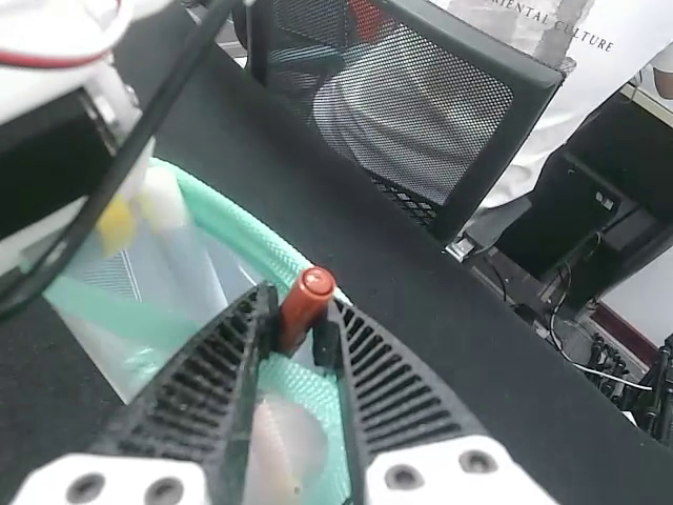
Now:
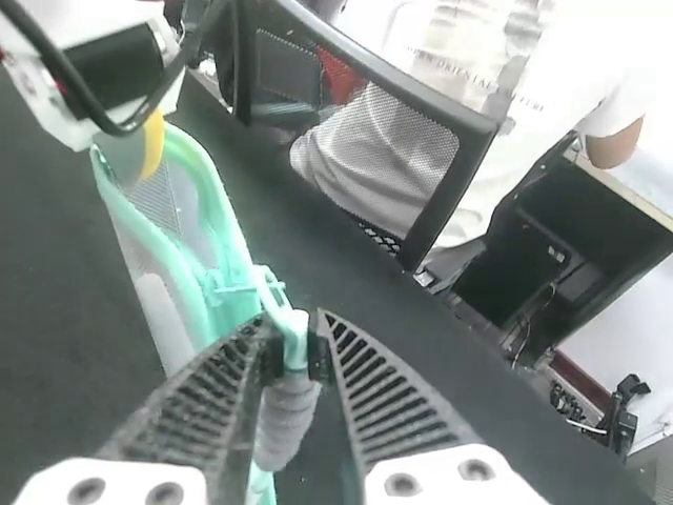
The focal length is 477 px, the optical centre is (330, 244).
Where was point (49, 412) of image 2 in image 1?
[20, 434]
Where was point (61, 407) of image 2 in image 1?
[34, 426]
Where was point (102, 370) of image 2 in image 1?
[85, 373]
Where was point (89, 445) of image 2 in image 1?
hidden
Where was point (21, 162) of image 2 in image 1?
out of view
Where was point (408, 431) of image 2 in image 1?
on the gripper
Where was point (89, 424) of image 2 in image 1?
[70, 446]
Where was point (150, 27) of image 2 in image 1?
moved
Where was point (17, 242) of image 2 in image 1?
out of view
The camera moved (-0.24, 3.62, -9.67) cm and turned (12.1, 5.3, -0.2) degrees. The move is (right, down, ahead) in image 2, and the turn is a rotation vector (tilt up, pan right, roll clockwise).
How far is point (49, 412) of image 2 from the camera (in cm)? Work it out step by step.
Match in image 1: (20, 434)
Lens distortion: small
With the camera's turn undone = (20, 434) rotated by (-12.1, -5.3, 0.2) degrees = (-93, 583)
Shift in y = 583 - 412 = 171 px
Pixels from centre = 583 - 244 = 339 px
Depth = (focal length * move down - pixels from centre * move ahead) / shift = (477 * 3.62 - 339 * (-9.67)) / 171 = (1726.74 - (-3278.13)) / 171 = 5004.87 / 171 = 29.3 cm
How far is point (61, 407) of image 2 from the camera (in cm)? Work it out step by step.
Match in image 1: (34, 426)
Lens distortion: small
With the camera's turn undone = (34, 426) rotated by (-12.1, -5.3, 0.2) degrees = (-73, 571)
Shift in y = 571 - 407 = 164 px
Pixels from centre = 571 - 244 = 327 px
Depth = (focal length * move down - pixels from centre * move ahead) / shift = (477 * 3.62 - 327 * (-9.67)) / 164 = (1726.74 - (-3162.09)) / 164 = 4888.83 / 164 = 29.8 cm
